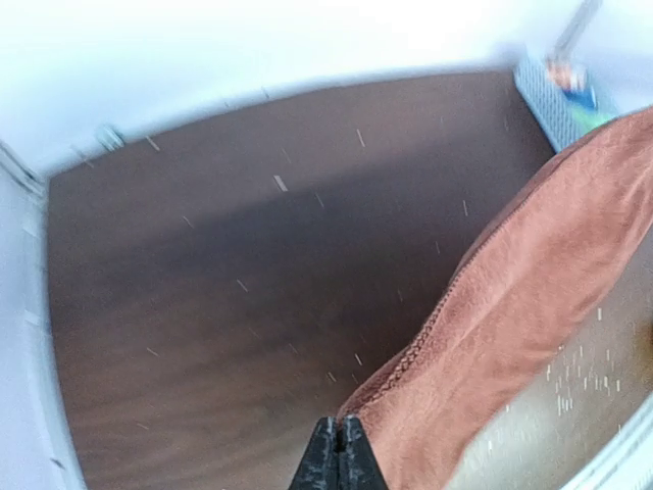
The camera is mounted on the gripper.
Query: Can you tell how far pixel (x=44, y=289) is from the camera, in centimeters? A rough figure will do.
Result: Looks like 35 centimeters.
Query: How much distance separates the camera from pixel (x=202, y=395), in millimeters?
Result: About 335 millimeters.
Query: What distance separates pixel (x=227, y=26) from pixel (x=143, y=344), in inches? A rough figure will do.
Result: My estimate is 17 inches.
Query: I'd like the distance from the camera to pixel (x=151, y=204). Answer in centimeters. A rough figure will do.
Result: 42 centimeters, roughly.
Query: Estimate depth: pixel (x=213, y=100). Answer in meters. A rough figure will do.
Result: It's 0.50 meters away.
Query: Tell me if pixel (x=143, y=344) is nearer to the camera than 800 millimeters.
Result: yes
